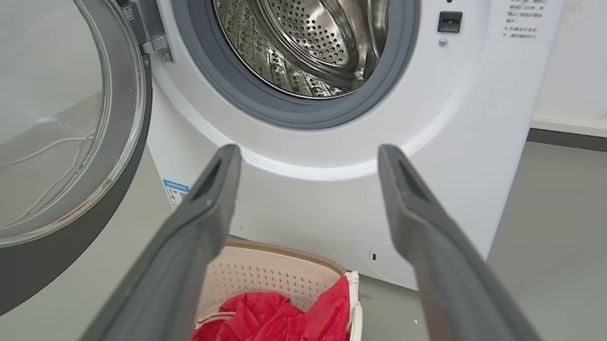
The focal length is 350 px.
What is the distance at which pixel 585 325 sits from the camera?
1.923 ft

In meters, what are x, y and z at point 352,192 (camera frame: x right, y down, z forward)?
(0.074, 0.033, 0.540)

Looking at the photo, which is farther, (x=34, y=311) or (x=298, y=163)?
(x=34, y=311)

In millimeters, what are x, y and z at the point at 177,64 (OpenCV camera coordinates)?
(-204, -170, 547)

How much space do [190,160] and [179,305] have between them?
611mm

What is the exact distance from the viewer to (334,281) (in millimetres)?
543

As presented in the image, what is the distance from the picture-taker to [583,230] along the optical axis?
732 mm

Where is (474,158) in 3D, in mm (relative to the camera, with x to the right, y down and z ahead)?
(208, -15, 425)

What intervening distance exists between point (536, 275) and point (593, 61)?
544mm

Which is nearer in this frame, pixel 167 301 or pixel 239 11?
pixel 167 301

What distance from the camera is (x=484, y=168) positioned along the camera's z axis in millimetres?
428

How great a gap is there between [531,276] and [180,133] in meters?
0.698

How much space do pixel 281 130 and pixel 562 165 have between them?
0.787m

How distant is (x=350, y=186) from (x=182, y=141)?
314 mm

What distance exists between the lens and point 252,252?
580 mm

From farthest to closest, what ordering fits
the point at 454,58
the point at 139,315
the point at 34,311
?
the point at 34,311
the point at 454,58
the point at 139,315

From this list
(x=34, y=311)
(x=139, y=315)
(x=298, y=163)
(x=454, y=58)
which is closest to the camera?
(x=139, y=315)

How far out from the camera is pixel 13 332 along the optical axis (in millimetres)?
655

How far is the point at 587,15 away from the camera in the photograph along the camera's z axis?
0.753 meters

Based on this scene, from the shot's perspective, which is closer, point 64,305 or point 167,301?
point 167,301

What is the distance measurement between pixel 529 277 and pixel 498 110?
440mm

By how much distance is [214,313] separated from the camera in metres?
0.637

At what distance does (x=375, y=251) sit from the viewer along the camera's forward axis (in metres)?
0.602
